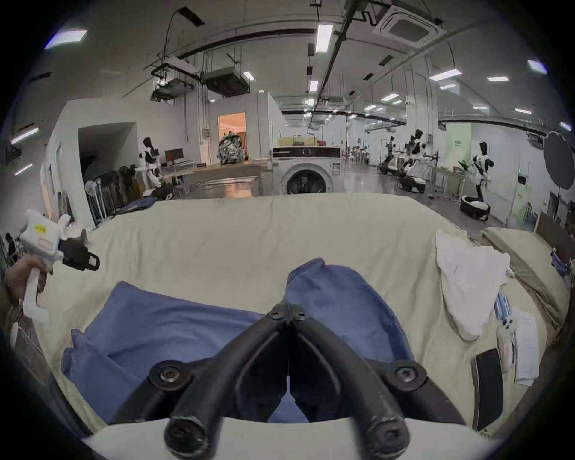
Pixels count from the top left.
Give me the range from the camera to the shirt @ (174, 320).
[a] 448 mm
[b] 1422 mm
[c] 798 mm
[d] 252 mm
d
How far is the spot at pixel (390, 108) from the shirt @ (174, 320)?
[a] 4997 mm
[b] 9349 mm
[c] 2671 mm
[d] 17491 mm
b
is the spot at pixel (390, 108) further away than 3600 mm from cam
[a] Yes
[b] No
a
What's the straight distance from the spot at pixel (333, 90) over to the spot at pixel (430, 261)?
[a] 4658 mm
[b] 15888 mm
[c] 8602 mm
c
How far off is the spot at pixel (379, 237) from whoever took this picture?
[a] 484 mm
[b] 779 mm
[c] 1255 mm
a
